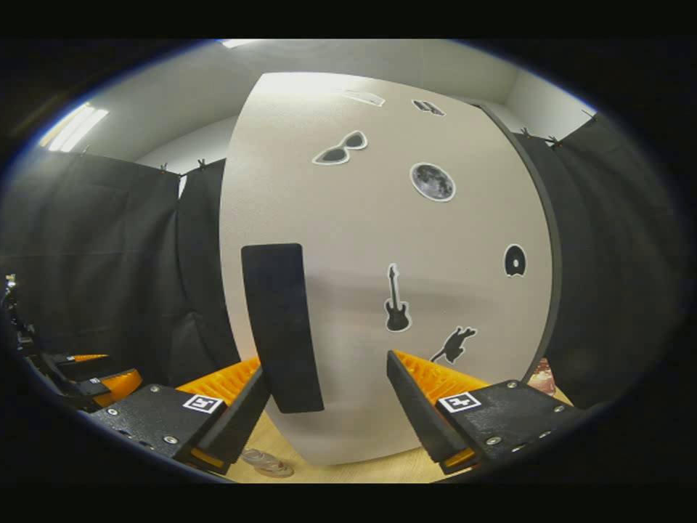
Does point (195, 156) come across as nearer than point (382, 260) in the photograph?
No

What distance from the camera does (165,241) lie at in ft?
1.507

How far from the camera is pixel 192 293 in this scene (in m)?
0.500

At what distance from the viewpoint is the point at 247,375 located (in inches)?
4.05

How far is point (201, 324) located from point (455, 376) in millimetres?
652

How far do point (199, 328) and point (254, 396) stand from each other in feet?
1.906

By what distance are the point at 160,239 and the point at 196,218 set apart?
13.8cm

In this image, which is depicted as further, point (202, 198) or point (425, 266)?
point (202, 198)

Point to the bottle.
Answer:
(266, 463)

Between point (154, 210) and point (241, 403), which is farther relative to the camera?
point (154, 210)

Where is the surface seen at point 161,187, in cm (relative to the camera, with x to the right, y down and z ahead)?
(-55.9, -28.4, 42.9)

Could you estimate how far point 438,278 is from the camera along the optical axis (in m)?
0.161

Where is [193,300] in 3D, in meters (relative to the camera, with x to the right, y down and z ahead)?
(-0.441, 0.117, 0.501)

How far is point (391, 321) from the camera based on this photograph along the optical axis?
0.156 meters

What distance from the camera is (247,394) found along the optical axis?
79 millimetres

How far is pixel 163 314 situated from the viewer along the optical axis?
437 millimetres

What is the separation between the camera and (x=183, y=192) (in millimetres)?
484

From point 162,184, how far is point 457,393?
799mm
